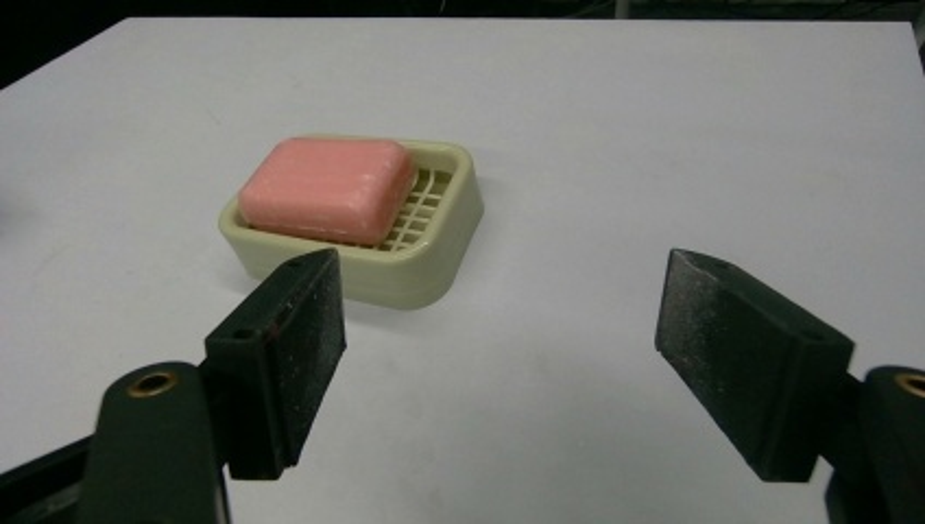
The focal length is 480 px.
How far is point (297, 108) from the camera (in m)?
0.367
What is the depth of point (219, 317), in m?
0.242
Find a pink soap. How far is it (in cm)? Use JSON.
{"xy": [326, 191], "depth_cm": 22.1}
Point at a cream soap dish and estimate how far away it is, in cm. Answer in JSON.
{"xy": [395, 271], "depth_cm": 20.6}
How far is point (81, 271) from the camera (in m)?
0.284
